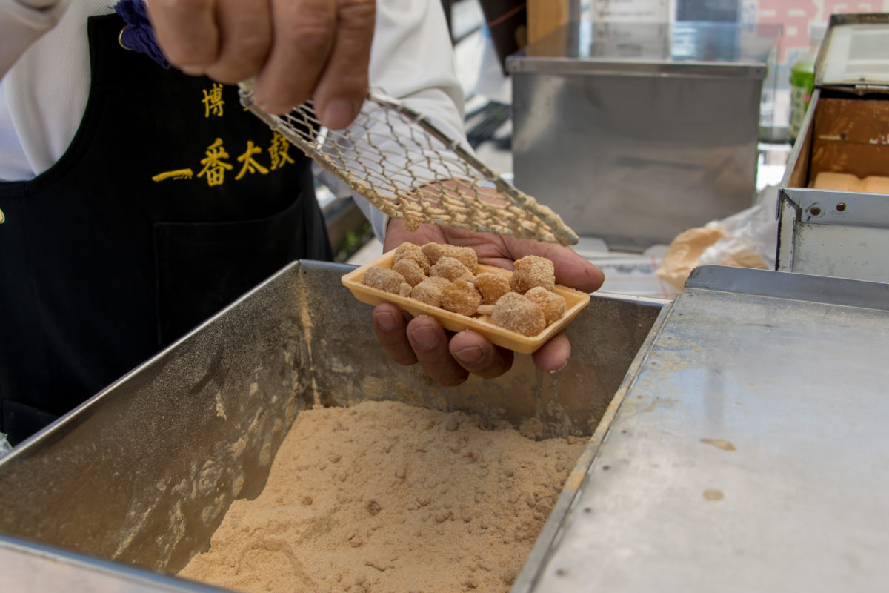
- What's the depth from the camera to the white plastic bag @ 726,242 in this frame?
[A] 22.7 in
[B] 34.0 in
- B
